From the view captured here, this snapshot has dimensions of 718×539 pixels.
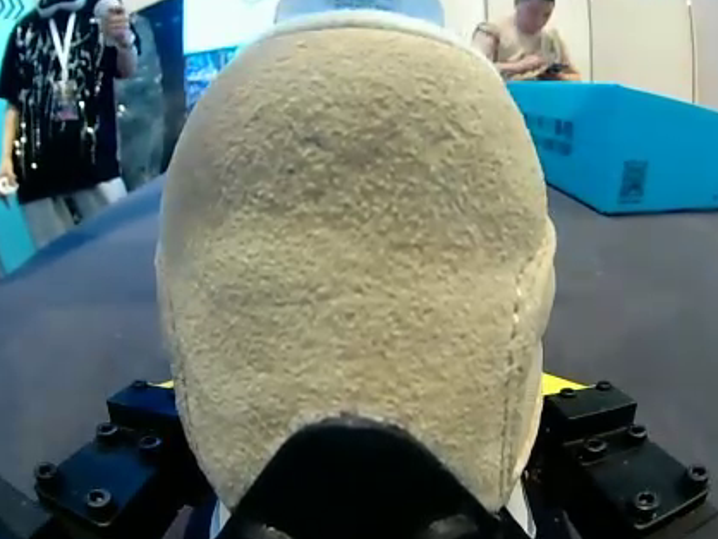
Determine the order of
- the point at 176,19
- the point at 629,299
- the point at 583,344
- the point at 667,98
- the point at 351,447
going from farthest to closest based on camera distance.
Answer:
the point at 176,19, the point at 667,98, the point at 629,299, the point at 583,344, the point at 351,447

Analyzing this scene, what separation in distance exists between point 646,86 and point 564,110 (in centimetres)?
222.0

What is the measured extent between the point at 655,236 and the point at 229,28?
6.266ft

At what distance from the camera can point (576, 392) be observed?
0.079m

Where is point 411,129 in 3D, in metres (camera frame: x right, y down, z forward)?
(0.008, -0.021, 0.052)

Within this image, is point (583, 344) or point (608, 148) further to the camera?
point (608, 148)

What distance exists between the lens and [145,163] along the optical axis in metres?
2.025

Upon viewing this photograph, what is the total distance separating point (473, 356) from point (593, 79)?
9.062ft

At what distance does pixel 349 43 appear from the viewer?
0.168ft

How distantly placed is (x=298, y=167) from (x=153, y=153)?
248.5cm

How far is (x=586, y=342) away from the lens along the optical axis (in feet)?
0.520

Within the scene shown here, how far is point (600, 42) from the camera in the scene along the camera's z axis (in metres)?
1.700

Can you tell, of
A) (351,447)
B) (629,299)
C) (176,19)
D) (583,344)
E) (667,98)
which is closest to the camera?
(351,447)

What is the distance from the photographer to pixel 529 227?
5.9 cm

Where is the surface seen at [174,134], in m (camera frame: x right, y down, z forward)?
(-1.197, -0.835, 1.986)

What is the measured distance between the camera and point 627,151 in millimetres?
287

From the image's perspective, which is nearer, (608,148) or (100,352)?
(100,352)

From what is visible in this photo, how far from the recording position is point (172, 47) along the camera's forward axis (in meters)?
1.743

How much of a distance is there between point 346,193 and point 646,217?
16.27 inches

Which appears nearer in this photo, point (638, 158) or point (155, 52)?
point (638, 158)

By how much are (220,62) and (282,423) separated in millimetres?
2103

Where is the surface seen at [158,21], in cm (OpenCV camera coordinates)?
(-133.2, -155.8, 166.3)

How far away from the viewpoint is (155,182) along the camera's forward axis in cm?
56.7
